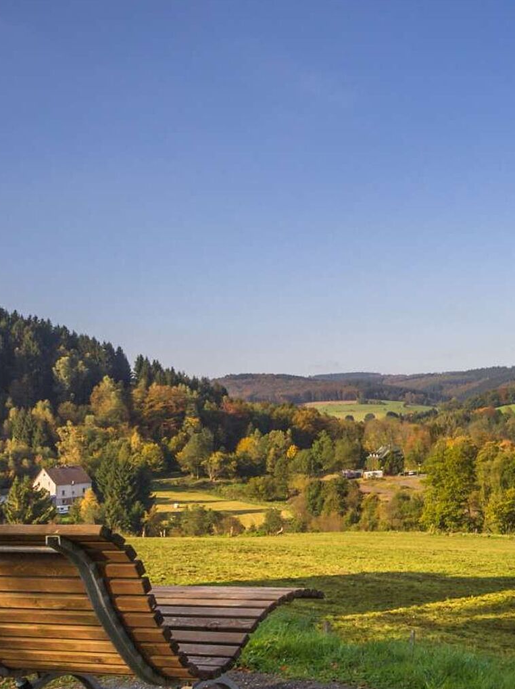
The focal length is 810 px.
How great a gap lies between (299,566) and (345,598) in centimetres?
761

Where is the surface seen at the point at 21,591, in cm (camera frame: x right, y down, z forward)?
(-111, 116, 369)

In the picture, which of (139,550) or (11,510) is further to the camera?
(11,510)

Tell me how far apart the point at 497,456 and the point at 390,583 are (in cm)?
4197

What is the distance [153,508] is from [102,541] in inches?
3012

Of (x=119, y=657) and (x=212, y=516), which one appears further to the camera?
(x=212, y=516)

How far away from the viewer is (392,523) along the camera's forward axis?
215 feet

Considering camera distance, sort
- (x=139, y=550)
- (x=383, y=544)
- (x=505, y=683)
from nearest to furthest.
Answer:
(x=505, y=683), (x=139, y=550), (x=383, y=544)

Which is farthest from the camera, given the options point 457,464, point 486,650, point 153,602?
point 457,464

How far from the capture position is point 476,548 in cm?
4054

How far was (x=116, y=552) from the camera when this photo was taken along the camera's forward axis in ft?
11.1

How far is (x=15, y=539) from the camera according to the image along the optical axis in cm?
344

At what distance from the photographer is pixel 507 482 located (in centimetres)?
6198

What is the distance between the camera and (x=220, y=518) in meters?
68.5

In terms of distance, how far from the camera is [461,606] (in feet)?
72.1

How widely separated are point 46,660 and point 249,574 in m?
22.2

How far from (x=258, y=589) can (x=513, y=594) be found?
21489mm

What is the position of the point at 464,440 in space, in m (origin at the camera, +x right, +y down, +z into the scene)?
(18.05, 8.52, 71.16)

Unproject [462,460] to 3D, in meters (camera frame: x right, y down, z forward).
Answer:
(15.94, 9.12, 63.38)

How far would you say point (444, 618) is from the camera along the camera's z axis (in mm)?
19445

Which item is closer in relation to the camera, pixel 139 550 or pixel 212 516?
pixel 139 550

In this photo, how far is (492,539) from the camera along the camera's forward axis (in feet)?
156

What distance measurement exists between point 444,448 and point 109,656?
65809 millimetres
